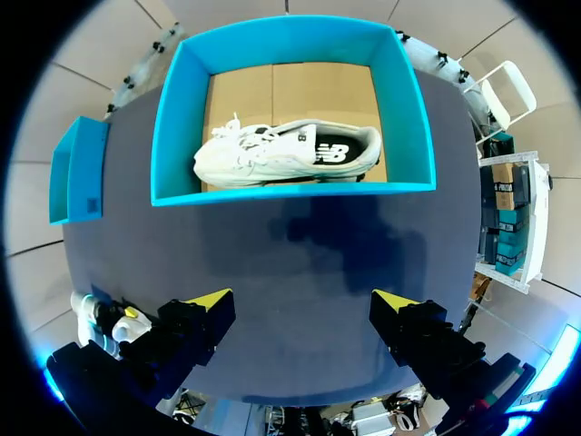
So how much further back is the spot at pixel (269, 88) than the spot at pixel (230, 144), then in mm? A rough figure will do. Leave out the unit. 61
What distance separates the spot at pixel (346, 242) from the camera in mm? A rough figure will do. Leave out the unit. 346
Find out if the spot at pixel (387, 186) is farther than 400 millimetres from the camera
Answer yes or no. No
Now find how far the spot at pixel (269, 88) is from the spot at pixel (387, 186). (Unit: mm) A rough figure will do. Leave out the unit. 298
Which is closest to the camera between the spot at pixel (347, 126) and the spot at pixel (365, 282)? spot at pixel (347, 126)
